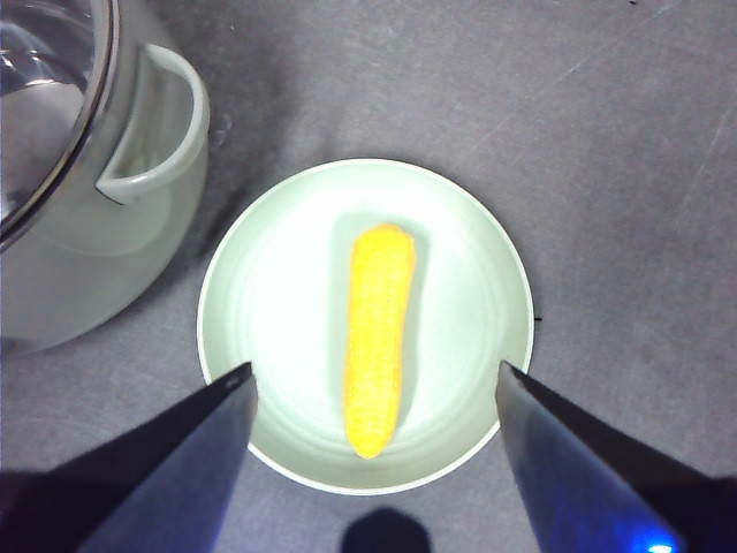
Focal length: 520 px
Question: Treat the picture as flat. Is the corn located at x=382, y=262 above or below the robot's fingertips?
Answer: above

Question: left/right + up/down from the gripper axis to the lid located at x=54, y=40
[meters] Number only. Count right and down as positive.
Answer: -0.205, -0.092

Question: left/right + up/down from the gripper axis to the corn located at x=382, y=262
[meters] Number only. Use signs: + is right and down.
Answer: +0.003, +0.030

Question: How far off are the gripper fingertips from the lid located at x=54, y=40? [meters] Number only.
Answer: 0.334

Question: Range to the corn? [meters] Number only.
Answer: 0.302

